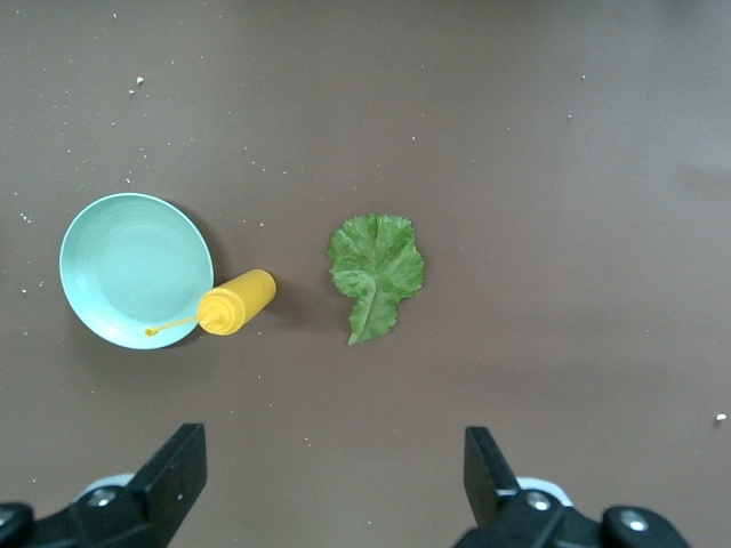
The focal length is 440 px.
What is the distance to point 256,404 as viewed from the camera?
23.58 inches

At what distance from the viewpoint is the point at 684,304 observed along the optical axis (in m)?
0.551

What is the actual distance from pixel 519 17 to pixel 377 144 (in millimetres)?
217

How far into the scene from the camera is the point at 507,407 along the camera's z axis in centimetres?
58.3

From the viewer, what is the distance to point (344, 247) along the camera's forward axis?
1.814 feet

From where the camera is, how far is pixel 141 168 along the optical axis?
1.822ft

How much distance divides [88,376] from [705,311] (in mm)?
817

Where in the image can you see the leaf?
(375,272)

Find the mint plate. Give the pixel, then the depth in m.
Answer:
[131, 268], 0.572 m

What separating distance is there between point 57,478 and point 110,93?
543 millimetres

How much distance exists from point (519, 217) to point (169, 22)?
0.485 metres

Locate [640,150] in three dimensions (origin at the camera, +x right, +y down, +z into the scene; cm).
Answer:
(32.5, -15.1, 52.4)

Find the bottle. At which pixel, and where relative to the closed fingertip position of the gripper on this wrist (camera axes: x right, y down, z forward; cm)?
(235, 303), offset (-11.8, -3.3, 26.6)

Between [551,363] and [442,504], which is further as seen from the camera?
[442,504]

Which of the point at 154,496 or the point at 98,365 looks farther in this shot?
the point at 98,365

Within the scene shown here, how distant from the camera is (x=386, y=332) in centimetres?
57.0

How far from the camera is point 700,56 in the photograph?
1.660 feet

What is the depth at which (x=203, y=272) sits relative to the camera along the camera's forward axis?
561mm

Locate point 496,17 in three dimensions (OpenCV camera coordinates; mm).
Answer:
(148, -300, 509)

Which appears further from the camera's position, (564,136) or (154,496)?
(564,136)
